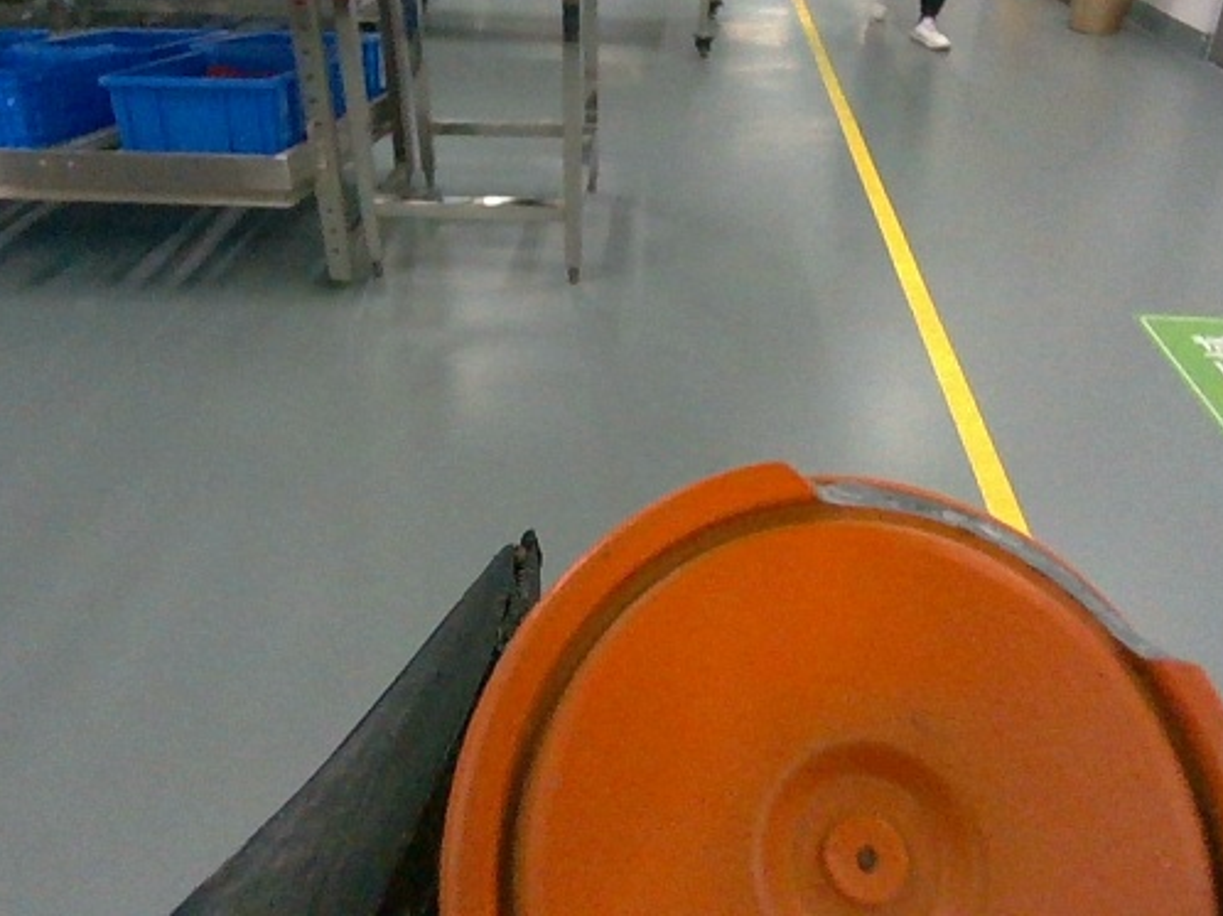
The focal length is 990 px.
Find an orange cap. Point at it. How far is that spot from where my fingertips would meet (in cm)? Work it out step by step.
Where the fingertips would meet: pixel (727, 572), depth ≈ 10.1 cm
Orange cap: pixel (855, 720), depth ≈ 6.8 cm
Forward = object depth − fingertip depth = 6.8 − 10.1 = -3.3 cm
Right of the fingertips ≈ 0.6 cm
Down from the fingertips ≈ 0.3 cm
Straight-line distance = √(forward² + right² + down²) = √((-3.3)² + 0.6² + 0.3²) = 3.4 cm
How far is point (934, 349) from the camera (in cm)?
213.2
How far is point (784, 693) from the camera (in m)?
0.069
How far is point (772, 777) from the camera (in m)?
0.068
